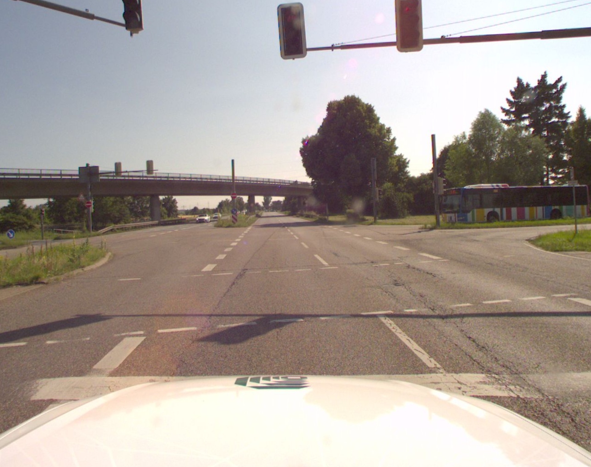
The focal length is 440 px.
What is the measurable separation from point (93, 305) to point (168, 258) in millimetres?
7372

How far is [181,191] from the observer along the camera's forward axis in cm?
7393

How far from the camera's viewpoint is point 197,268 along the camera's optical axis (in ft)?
39.3

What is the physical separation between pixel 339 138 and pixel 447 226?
2315cm

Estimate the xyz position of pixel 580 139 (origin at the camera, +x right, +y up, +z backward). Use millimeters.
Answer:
(33474, 11102, -54538)

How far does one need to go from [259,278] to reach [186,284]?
1692 mm

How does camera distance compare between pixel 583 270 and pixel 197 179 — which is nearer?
pixel 583 270

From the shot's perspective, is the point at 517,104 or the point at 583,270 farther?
the point at 517,104

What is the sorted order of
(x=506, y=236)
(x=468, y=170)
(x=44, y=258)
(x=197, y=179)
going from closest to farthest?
(x=44, y=258)
(x=506, y=236)
(x=468, y=170)
(x=197, y=179)

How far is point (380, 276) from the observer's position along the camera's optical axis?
33.1 feet

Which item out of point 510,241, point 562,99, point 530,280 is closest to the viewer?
point 530,280

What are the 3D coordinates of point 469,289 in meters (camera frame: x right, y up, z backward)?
(3.13, -0.99, -8.44)

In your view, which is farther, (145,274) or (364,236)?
(364,236)

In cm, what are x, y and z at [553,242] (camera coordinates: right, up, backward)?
(950, -29, -1727)

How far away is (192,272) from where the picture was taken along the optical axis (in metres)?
11.1

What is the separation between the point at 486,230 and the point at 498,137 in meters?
24.4

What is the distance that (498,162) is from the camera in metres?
48.1

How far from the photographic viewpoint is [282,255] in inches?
588

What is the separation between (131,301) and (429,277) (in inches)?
242

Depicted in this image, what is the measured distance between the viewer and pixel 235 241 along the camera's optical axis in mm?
22632

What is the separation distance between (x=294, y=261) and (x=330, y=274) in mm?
2685

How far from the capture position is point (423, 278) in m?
9.78

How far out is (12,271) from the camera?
10.1 metres
